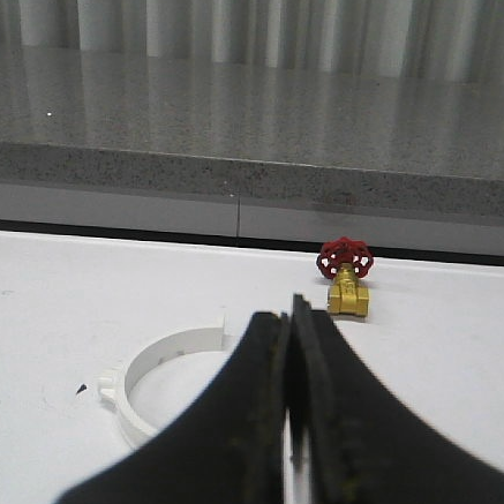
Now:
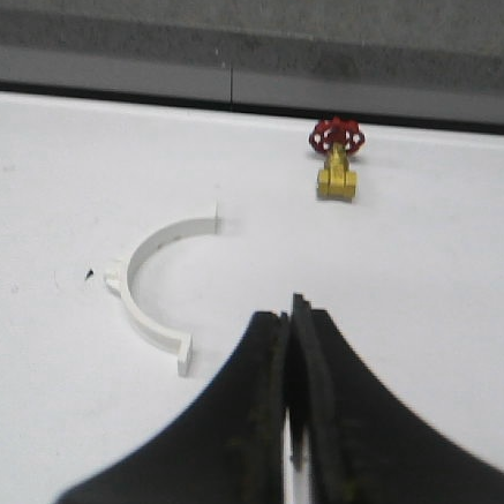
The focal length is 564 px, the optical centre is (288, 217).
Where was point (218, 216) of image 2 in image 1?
[224, 331]
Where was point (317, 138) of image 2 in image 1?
[325, 261]
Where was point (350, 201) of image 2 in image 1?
[363, 319]
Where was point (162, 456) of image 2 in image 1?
on the gripper
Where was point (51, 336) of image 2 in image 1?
[31, 451]
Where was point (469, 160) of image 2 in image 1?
[482, 284]
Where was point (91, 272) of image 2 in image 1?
[84, 387]
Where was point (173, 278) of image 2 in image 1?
[175, 391]
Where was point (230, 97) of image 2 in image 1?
[236, 233]
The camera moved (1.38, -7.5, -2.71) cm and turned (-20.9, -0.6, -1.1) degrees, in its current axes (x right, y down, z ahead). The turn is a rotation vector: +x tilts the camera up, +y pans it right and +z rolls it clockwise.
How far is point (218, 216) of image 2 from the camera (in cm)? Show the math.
Match in image 1: (224, 331)
Lens distortion: small
Without the rotation = (224, 331) rotated by (20.9, 0.6, 1.1) degrees = (230, 122)
Disparity in y = 122 - 216 = -94 px
Pixels from centre = 122 - 217 = -95 px
Depth = (focal length · move down - pixels from centre · move ahead) / disparity = (564 · (-7.5) - (-95) · (-2.71)) / (-94) = (-4230 - 257.45) / (-94) = -4487.45 / (-94) = 47.7 cm
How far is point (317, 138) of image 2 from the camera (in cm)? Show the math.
Match in image 1: (325, 261)
Lens distortion: small
Without the rotation = (325, 261) rotated by (20.9, 0.6, 1.1) degrees = (334, 51)
Disparity in y = 51 - 138 = -87 px
Pixels from centre = 51 - 217 = -166 px
Depth = (focal length · move down - pixels from centre · move ahead) / disparity = (564 · (-7.5) - (-166) · (-2.71)) / (-87) = (-4230 - 449.86) / (-87) = -4679.86 / (-87) = 53.8 cm
